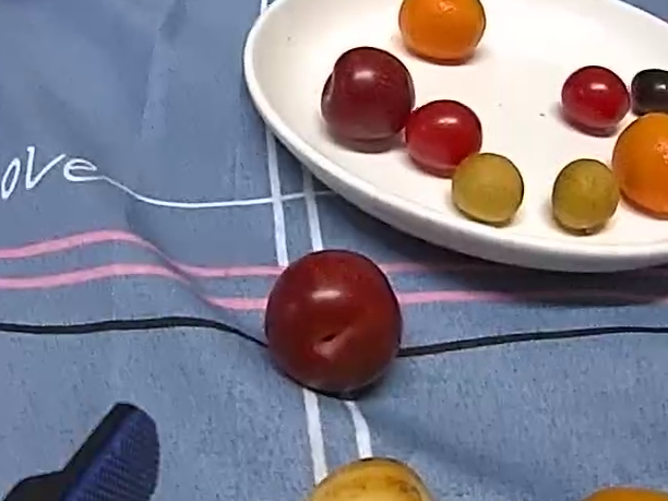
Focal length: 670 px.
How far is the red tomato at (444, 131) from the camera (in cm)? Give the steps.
True span ~ 3.0 cm
Edge pixels: (412, 159), (470, 109)
Span in pixels = sqrt((470 - 412)**2 + (159 - 109)**2) = 77 px
Depth = focal length * true span / span in pixels = 670 * 3.0 / 77 = 26.1 cm
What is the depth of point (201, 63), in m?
0.32
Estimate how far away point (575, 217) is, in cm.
25.2
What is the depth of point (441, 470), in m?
0.18
